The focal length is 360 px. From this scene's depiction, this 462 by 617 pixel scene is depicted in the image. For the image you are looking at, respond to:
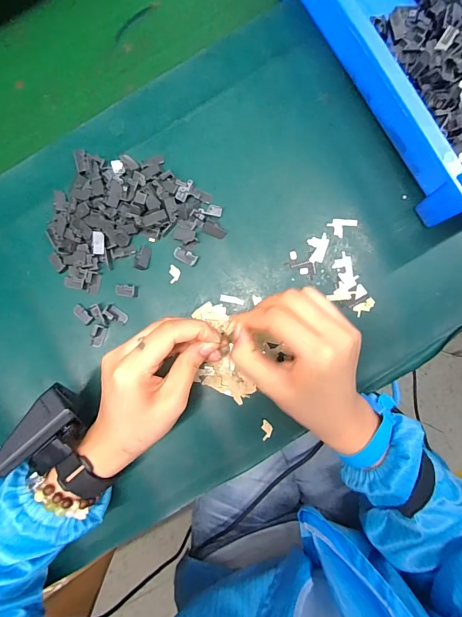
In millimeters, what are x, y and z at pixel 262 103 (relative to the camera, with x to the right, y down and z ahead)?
(30, -195, 340)

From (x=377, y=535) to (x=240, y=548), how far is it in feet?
0.603

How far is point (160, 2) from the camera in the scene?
1.174 feet

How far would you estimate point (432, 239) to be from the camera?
0.330 metres

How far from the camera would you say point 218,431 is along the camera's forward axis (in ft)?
1.085

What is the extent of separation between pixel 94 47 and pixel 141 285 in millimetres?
246

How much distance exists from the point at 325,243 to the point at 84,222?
223 mm

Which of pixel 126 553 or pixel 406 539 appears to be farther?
pixel 126 553

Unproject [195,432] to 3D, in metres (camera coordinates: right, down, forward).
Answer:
(-0.033, 0.116, 0.333)

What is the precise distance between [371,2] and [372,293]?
0.866 feet

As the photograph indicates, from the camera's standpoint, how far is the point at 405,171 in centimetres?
33.1

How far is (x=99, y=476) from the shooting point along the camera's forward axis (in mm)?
279

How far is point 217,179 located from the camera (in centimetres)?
33.8

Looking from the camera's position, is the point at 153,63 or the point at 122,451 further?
the point at 153,63

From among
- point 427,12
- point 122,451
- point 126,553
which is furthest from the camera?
point 126,553

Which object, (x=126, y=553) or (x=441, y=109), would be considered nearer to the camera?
(x=441, y=109)

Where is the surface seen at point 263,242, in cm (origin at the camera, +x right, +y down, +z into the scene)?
(3.0, -6.2, 33.7)

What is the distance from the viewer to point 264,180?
34.1 cm

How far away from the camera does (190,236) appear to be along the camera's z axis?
0.329m

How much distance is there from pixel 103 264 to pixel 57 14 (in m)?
0.271

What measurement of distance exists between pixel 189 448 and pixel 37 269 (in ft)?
0.732

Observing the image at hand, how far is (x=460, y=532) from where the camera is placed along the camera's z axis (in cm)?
31.8

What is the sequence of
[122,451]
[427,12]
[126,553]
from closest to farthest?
[122,451] → [427,12] → [126,553]
